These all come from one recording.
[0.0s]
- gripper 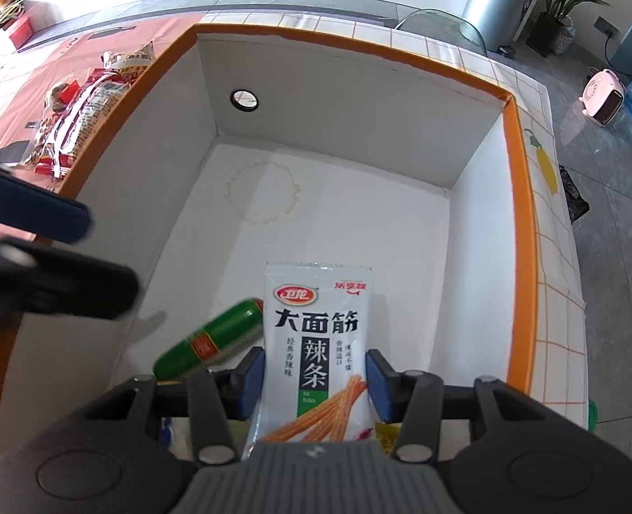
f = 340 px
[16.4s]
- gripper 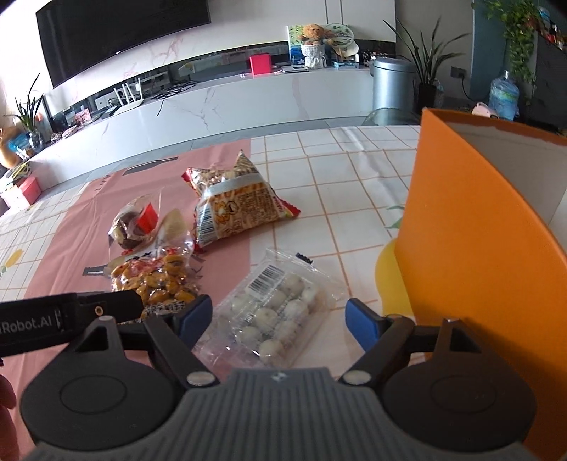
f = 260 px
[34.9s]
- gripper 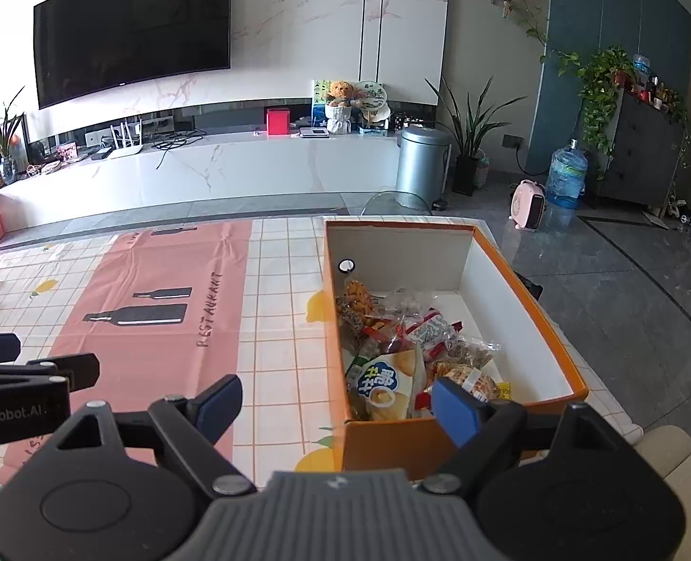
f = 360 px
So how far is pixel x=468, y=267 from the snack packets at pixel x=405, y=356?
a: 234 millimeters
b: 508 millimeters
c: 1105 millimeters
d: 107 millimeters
a
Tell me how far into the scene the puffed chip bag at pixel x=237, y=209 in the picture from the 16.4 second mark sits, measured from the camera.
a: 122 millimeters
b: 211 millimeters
b
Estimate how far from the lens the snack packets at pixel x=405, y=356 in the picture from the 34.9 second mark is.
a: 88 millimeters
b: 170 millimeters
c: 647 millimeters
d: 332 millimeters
d
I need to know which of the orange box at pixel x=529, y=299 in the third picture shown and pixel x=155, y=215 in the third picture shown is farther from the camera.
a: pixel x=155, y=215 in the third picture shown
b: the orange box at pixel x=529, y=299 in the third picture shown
a
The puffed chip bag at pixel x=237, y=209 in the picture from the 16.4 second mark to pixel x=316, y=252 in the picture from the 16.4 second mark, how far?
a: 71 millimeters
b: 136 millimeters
a
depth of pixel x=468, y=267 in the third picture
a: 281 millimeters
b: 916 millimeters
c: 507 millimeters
c
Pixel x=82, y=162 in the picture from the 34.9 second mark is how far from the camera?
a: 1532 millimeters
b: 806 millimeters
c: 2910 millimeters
a
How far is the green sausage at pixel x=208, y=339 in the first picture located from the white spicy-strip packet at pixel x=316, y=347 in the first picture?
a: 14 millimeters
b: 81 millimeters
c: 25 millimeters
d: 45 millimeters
b
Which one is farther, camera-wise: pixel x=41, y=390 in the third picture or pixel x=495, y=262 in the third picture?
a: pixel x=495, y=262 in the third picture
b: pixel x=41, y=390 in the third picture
a
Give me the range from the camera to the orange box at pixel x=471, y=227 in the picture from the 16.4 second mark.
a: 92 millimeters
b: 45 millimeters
a
